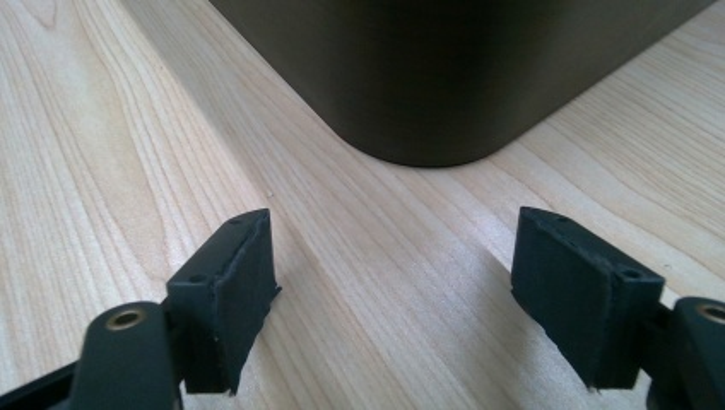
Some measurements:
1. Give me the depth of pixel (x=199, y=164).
approximately 126mm
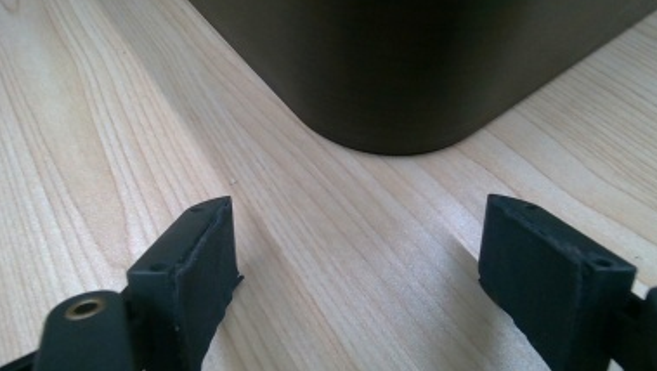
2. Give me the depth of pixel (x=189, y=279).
approximately 64mm
